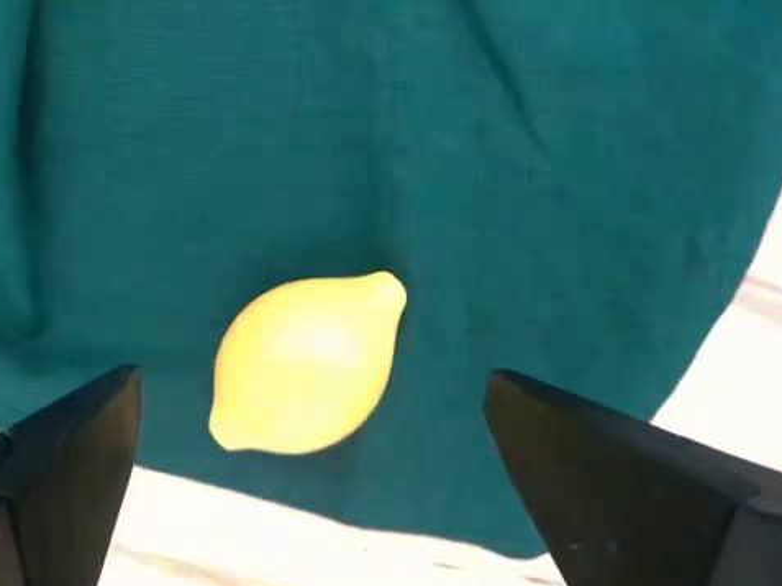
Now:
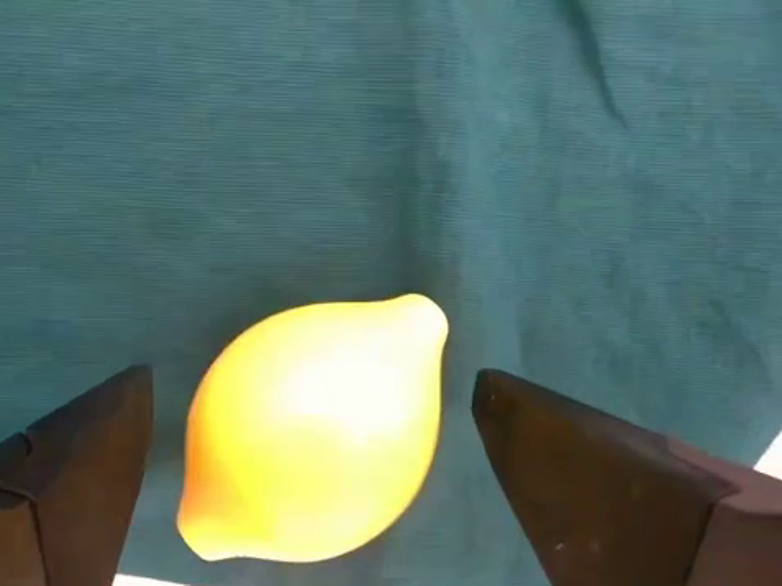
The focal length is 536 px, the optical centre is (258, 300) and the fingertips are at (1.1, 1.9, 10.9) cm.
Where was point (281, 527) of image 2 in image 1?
[278, 430]
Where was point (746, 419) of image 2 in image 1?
[639, 380]
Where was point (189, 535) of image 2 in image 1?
[215, 432]
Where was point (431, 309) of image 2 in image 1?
[394, 284]
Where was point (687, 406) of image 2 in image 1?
[595, 367]
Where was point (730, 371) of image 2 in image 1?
[629, 341]
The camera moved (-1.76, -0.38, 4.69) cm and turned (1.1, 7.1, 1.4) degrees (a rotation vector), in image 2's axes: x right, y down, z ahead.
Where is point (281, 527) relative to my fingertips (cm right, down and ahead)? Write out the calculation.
Match in image 1: (278, 430)
Lens distortion: small
Without the rotation = (278, 430) rotated by (-1.1, -7.1, -1.4) degrees = (215, 442)
Shift in y = 442 - 527 = -85 px
Pixels from centre = 442 - 300 = 142 px
Depth = (focal length × move down - pixels from centre × move ahead) / shift = (536 × (-0.38) - 142 × 4.69) / (-85) = (-203.68 - 665.98) / (-85) = -869.66 / (-85) = 10.2 cm
Right of the camera = (x - centre x) × depth / focal length = (281 - 258) × 10.2 / 536 = 0.4 cm
Down from the camera = (y - centre y) × depth / focal length = (527 - 300) × 10.2 / 536 = 4.3 cm
Offset = (right, down, depth) - fingertips = (0.4, 4.3, 10.2) - (1.1, 1.9, 10.9) = (-0.7, 2.4, -0.7) cm
If I closed now, would that point be between the fingertips? no
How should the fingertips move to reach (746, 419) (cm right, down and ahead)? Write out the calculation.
Match in image 1: (639, 380)
Lens distortion: small
Without the rotation = (639, 380) rotated by (-1.1, -7.1, -1.4) degrees = (549, 376)
Shift in x = 549 - 746 = -197 px
Pixels from centre = 549 - 258 = 291 px
Depth = (focal length × move right - pixels from centre × move ahead) / shift = (536 × (-1.76) - 291 × 4.69) / (-197) = (-943.36 - 1364.79) / (-197) = -2308.15 / (-197) = 11.7 cm
Right of the camera = (x - centre x) × depth / focal length = (746 - 258) × 11.7 / 536 = 10.7 cm
Down from the camera = (y - centre y) × depth / focal length = (419 - 300) × 11.7 / 536 = 2.6 cm
Offset = (right, down, depth) - fingertips = (10.7, 2.6, 11.7) - (1.1, 1.9, 10.9) = (9.6, 0.7, 0.8) cm
If I closed now, would that point be between the fingertips? no
